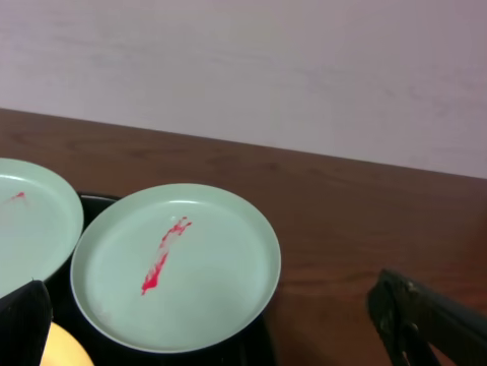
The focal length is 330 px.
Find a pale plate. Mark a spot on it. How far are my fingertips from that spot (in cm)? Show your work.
Where the fingertips would meet: pixel (201, 302), depth ≈ 9.5 cm
Pale plate: pixel (210, 295), depth ≈ 27.5 cm
Ahead = object depth - fingertip depth = 27.5 - 9.5 = 18.0 cm
Right of the fingertips ≈ 0.7 cm
Down from the fingertips ≈ 6.0 cm
Straight-line distance = √(ahead² + right² + down²) = √(18.0² + 0.7² + 6.0²) = 19.0 cm
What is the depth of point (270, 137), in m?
0.595
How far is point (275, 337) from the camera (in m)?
0.275
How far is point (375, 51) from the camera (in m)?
0.515
